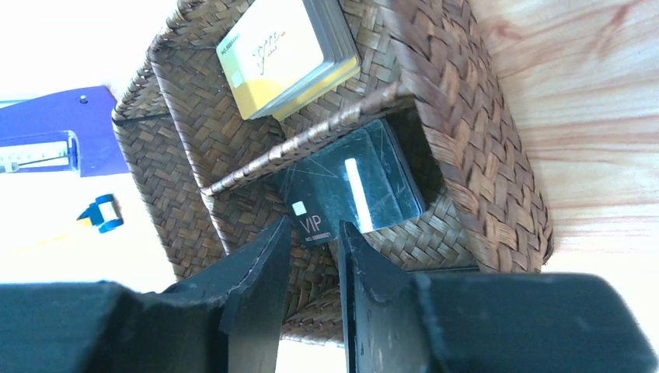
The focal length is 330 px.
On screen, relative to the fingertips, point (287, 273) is lower.
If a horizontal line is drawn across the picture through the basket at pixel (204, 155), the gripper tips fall below it.
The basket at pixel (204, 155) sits 9.9 centimeters from the gripper's fingertips.
